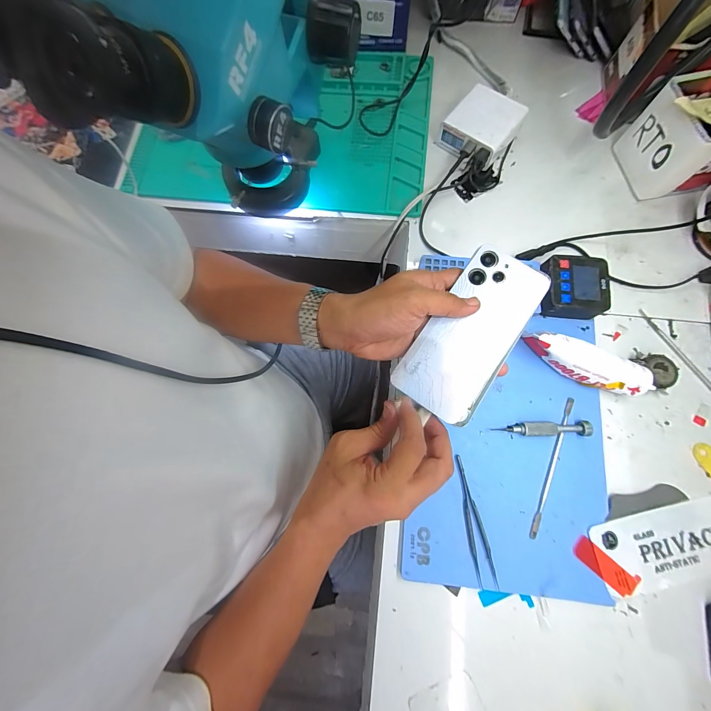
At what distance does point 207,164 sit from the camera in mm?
472

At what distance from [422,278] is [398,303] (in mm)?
41

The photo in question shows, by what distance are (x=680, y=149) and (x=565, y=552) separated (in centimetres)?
48.6

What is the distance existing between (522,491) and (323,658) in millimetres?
1028

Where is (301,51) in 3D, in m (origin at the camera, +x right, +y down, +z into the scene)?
(-0.054, -0.306, 0.310)

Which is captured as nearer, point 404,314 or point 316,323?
point 404,314

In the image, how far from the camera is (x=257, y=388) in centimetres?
34.2

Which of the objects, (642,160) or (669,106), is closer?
(669,106)

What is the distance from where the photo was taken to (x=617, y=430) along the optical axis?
0.36 m

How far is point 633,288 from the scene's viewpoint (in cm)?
39.8

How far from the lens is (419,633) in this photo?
0.32m

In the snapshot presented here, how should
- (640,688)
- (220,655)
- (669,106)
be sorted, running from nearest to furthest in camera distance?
(220,655) → (640,688) → (669,106)

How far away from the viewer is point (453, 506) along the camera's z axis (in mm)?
338

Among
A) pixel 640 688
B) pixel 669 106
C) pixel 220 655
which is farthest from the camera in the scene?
pixel 669 106

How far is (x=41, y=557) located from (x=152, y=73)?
257 mm

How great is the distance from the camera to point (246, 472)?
0.888ft

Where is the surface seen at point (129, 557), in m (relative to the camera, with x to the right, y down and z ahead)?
(-0.135, 0.120, 0.183)

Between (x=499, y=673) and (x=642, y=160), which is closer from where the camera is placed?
(x=499, y=673)

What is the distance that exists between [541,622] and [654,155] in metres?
0.57

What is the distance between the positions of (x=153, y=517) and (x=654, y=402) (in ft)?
1.70

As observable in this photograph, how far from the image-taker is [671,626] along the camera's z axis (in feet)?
1.03

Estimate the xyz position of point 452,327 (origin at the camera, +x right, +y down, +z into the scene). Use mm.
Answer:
(91, -26, 289)

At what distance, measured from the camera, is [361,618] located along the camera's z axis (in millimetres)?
975
